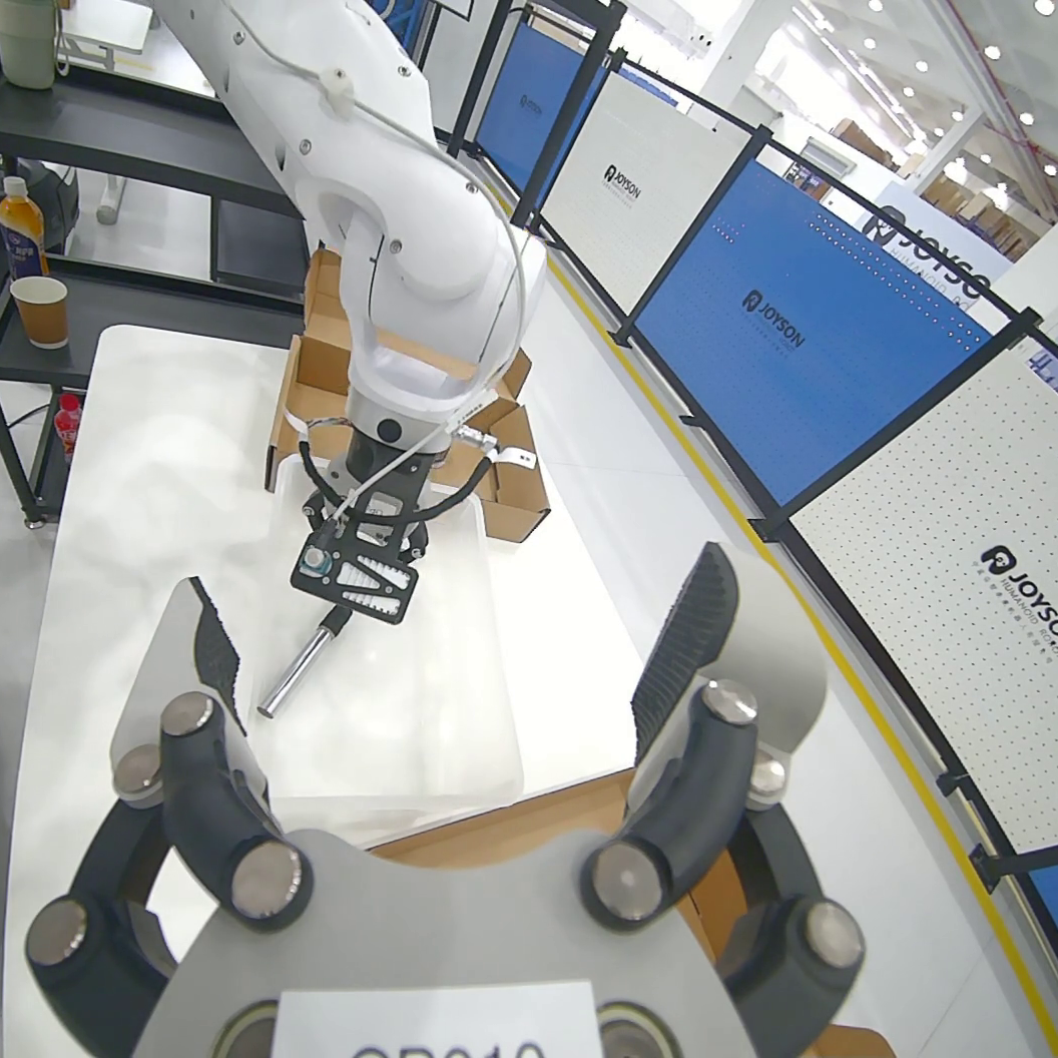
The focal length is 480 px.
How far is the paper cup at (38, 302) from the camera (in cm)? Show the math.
True span ≈ 10.2 cm
Endpoints: (38, 276), (40, 346)
Span in pixels = √((40 - 38)² + (346 - 276)²) = 70 px
Distance from the camera = focal length · true span / span in pixels = 480 · 10.2 / 70 = 69.9 cm
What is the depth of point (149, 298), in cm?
87.2
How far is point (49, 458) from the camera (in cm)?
107.0
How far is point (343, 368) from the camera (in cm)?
59.5
